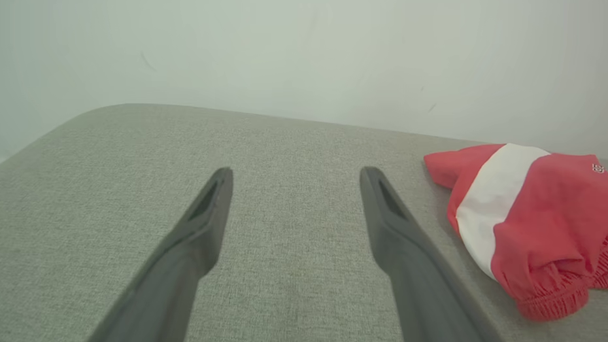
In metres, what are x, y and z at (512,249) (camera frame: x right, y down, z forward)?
(0.150, 0.056, 0.228)

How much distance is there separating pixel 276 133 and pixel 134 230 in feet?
0.72

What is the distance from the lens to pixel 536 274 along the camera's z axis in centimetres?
21.1

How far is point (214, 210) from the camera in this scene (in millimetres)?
86

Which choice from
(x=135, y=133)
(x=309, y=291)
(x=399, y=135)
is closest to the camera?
(x=309, y=291)

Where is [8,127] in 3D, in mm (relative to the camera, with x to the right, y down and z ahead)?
(-662, -98, 656)

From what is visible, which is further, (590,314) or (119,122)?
(119,122)

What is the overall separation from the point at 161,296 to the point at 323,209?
0.23 metres

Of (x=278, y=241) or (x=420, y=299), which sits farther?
(x=278, y=241)

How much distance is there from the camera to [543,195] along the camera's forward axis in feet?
0.87

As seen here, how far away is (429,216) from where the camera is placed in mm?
296

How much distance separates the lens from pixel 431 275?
69 millimetres

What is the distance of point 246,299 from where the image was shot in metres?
0.21

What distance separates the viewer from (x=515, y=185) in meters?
0.27

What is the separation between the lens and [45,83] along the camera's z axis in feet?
2.01

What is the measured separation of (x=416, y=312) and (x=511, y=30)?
691 mm

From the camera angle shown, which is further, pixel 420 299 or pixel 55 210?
pixel 55 210

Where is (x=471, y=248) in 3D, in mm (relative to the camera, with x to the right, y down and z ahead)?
(133, 62, 254)

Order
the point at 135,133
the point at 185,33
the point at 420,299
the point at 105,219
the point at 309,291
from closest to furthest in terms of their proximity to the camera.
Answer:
the point at 420,299, the point at 309,291, the point at 105,219, the point at 135,133, the point at 185,33

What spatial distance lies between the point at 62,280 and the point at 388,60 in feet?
1.94

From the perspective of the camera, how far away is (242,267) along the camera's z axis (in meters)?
0.23

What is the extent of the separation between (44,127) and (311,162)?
660 millimetres

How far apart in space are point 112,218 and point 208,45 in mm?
436
